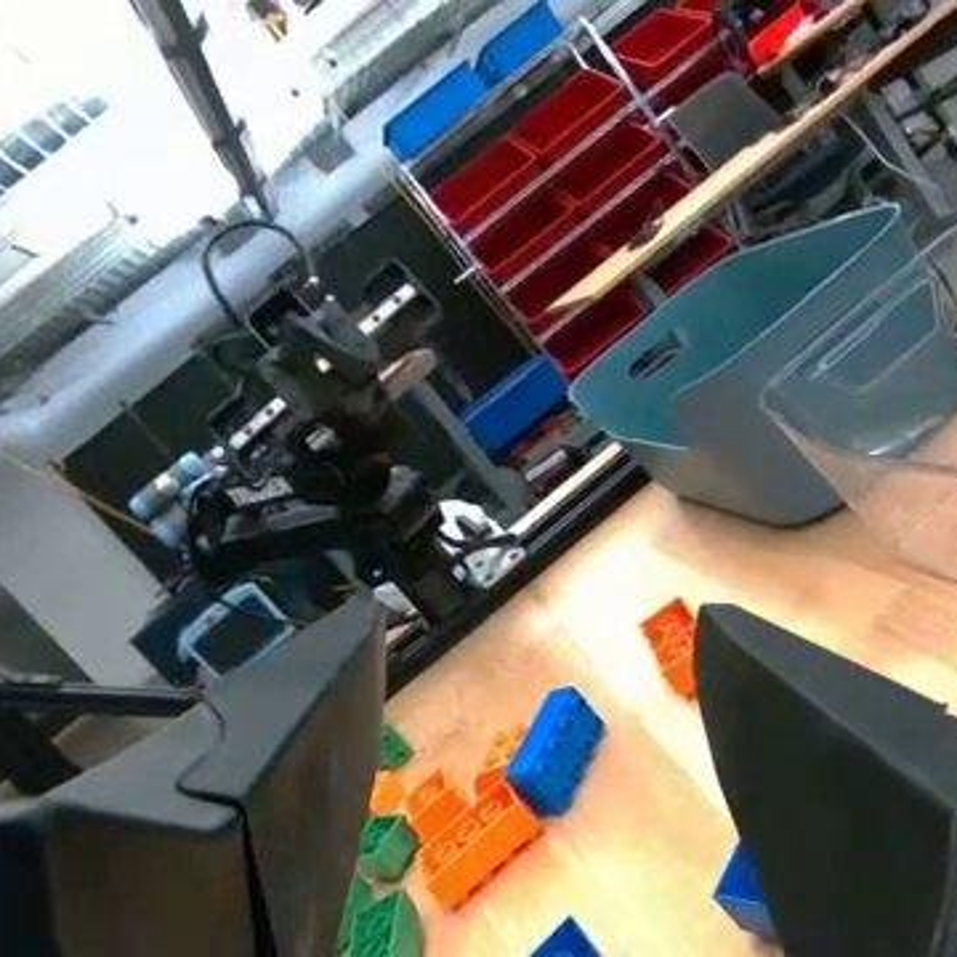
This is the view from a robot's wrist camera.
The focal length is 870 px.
When passing the green block seen at (386, 841) over to the blue block seen at (546, 772), does the object travel leftward in the photo?
No.
With the camera turned upside down around its lens axis, which side of the blue block seen at (546, 772) would the green block seen at (386, 841) be on, right or left?
Right.
